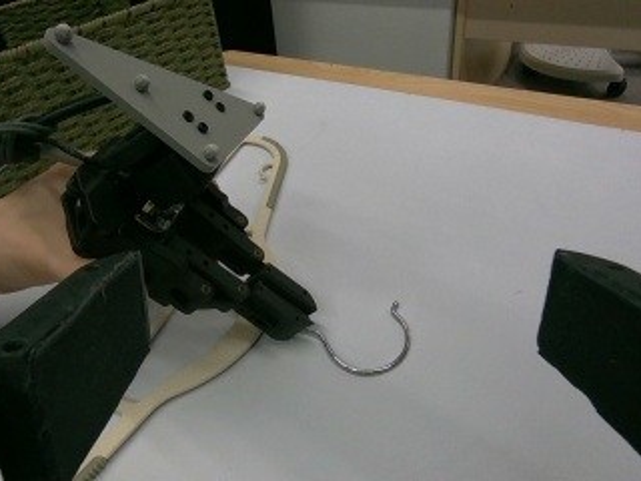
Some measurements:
Question: Estimate the distance between the camera and the surface at (337, 445).
Answer: 20.3 cm.

Question: Depth difference? the surface at (291, 107) vs. the surface at (445, 365).
Answer: 25.9 cm.

Question: I need to know which of the surface at (579, 87) and the surface at (155, 337) is farther from the camera.
Answer: The surface at (579, 87).

Question: For this image, determine the depth of the surface at (327, 51).
Answer: 166.8 cm.

